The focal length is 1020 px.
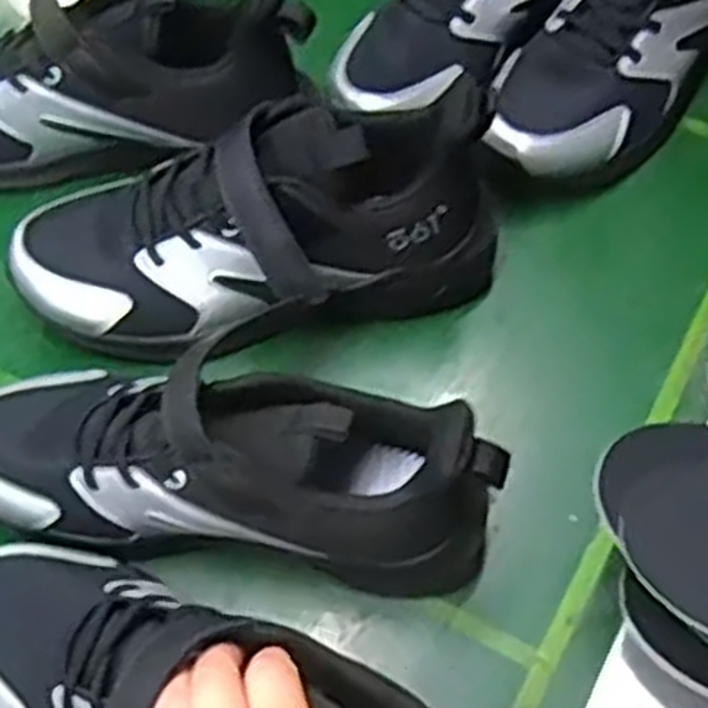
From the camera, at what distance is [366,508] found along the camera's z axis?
42.9cm

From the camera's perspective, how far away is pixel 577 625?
48.1 centimetres

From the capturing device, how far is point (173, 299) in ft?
1.758

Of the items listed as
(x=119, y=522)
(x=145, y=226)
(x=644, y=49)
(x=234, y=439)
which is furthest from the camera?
(x=644, y=49)

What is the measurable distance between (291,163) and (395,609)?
22.2 centimetres

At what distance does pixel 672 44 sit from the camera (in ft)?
1.924

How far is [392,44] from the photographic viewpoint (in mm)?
593

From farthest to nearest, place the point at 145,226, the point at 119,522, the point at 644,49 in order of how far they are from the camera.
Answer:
1. the point at 644,49
2. the point at 145,226
3. the point at 119,522

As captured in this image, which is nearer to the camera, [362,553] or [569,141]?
[362,553]

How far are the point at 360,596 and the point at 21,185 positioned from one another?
1.041 feet

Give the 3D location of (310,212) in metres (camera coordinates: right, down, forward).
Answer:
(-0.021, -0.067, 0.497)

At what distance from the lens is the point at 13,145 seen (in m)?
0.592

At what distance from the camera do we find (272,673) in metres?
0.360

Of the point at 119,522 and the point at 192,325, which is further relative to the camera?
the point at 192,325

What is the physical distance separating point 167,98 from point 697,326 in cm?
30.9

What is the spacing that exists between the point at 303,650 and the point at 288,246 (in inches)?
7.57

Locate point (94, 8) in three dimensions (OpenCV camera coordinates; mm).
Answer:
(-142, -188, 561)

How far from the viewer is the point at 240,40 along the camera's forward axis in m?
0.539

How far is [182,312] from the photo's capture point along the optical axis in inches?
21.20

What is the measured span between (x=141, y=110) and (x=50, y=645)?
29.0cm

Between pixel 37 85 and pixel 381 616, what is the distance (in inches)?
13.39

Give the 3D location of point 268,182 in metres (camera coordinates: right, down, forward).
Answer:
(-0.041, -0.081, 0.491)

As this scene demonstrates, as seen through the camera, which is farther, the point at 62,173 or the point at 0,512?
the point at 62,173
